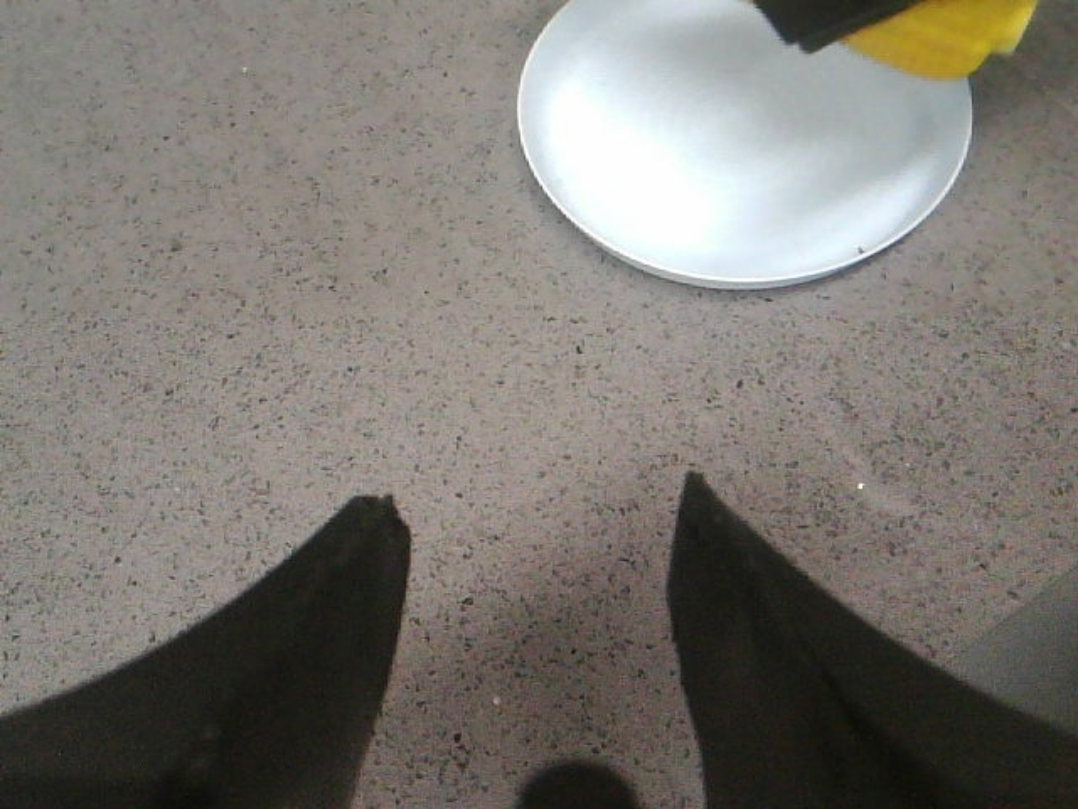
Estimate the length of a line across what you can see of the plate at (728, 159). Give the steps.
Physical size ≈ 17.5 cm
Edge pixels: (523, 74), (924, 218)
Apparent size = √((924 − 523)² + (218 − 74)²) = 426 px
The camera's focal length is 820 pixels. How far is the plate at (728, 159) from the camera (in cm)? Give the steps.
Depth = focal length × physical size / apparent size = 820 × 17.5 / 426 = 33.7 cm
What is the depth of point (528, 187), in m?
0.358
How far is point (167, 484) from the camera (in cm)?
31.1
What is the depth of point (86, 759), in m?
0.061
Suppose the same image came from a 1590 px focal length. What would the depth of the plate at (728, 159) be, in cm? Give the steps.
Depth = focal length × physical size / apparent size = 1590 × 17.5 / 426 = 65.3 cm
